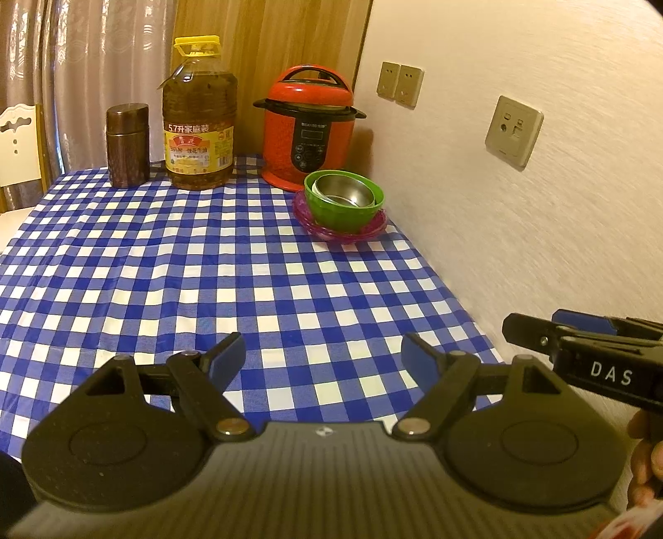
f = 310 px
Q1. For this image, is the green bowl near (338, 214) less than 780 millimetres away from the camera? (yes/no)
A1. yes

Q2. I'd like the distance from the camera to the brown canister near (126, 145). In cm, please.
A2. ~58.3 centimetres

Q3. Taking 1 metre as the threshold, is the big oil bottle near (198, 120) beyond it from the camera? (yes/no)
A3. no

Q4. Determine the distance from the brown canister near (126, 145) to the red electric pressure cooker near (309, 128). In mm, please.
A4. ~436 millimetres

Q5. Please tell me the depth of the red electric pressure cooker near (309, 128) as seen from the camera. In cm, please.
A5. ~61.4 centimetres

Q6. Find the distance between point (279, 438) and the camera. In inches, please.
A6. ~2.2 inches

